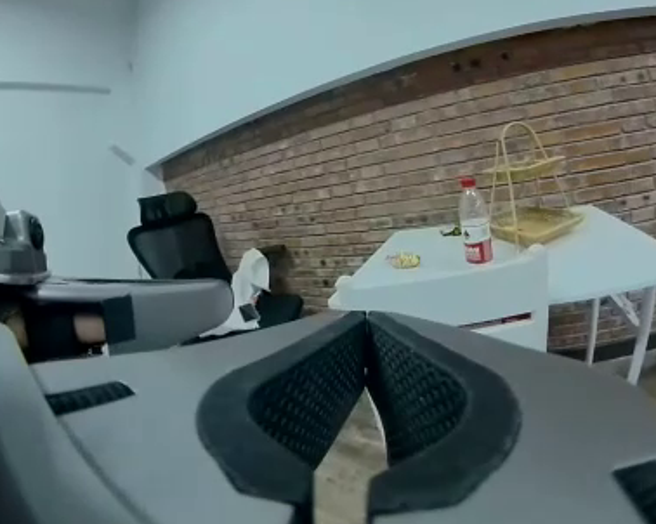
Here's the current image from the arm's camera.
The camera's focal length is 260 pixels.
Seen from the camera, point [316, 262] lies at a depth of 1404 mm.
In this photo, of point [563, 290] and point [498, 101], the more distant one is point [498, 101].
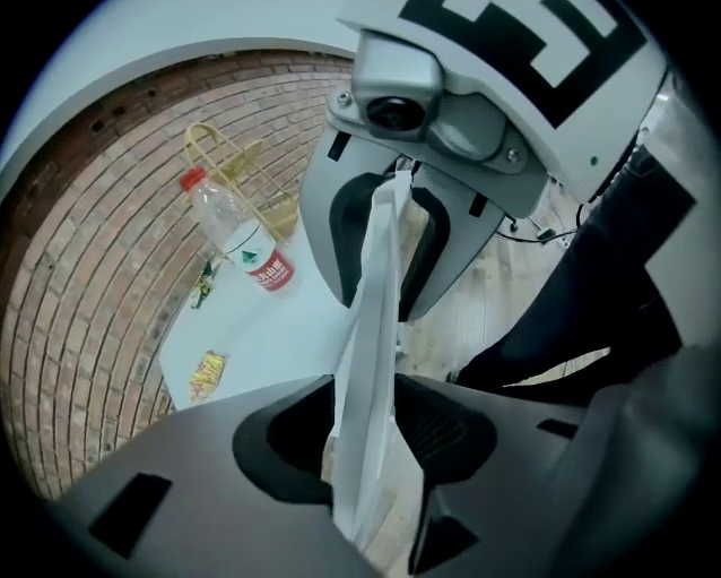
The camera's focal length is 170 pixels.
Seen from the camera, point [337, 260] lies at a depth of 119 mm.
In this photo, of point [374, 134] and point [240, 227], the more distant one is point [240, 227].
